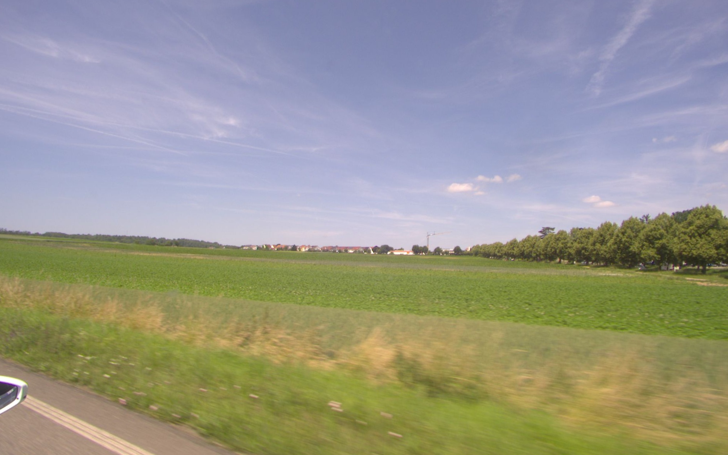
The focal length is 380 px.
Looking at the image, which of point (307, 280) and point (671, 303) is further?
point (307, 280)

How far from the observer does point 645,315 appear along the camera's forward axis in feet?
65.5

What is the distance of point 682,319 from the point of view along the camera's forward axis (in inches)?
717

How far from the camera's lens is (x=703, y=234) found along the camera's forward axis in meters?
64.1

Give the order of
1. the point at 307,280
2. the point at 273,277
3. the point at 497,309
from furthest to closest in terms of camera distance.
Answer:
the point at 273,277
the point at 307,280
the point at 497,309

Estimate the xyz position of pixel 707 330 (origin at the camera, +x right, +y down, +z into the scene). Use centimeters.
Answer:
(1399, 405, 1542)

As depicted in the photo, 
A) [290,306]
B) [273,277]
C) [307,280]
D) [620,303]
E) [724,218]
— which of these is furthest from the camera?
[724,218]

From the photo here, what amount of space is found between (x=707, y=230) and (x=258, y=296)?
7609 cm

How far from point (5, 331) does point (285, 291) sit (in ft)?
68.5

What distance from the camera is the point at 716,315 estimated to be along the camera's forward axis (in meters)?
20.0

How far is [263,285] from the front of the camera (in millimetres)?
31881

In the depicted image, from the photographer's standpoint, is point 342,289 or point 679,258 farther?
point 679,258

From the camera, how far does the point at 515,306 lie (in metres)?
22.4

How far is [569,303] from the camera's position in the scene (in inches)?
948

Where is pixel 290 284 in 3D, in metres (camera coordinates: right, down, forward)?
(-6.16, 4.55, 31.45)

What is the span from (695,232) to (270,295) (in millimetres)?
73200

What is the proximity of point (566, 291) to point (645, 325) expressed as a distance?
17874 mm

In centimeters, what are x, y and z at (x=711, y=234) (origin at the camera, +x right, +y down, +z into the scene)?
(5762, 107, 6304)

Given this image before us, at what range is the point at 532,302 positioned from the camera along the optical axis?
24016 mm

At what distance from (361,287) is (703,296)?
27.1 m

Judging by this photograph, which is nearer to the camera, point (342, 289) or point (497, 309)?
point (497, 309)

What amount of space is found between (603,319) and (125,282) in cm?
3220

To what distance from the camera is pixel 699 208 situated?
6604cm
